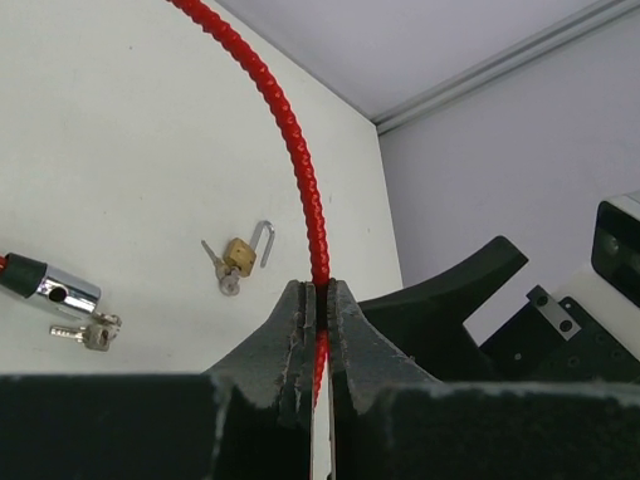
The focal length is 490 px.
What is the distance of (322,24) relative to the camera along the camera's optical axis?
67.5 cm

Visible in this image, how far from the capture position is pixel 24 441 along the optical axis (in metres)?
0.032

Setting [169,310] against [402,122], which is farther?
[402,122]

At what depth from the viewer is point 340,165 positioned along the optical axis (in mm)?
706

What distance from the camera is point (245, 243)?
48.0 cm

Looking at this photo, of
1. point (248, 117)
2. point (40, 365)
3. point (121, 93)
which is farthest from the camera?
point (248, 117)

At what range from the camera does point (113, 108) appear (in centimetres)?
41.8

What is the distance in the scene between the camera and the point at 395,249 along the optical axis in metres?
0.761

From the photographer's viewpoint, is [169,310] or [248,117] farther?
[248,117]

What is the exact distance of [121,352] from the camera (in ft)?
1.168

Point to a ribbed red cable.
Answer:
(303,179)

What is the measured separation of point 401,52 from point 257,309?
47.5 cm

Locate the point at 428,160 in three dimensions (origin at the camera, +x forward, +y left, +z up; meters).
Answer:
(0.824, -0.181, 0.134)

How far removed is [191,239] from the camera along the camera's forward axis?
0.443 metres

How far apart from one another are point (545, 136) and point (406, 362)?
2.372 feet

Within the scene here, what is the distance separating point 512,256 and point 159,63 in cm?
38.9

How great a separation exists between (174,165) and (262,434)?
43.6 centimetres

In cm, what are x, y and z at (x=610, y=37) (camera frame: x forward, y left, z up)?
(68.9, -41.3, 28.9)
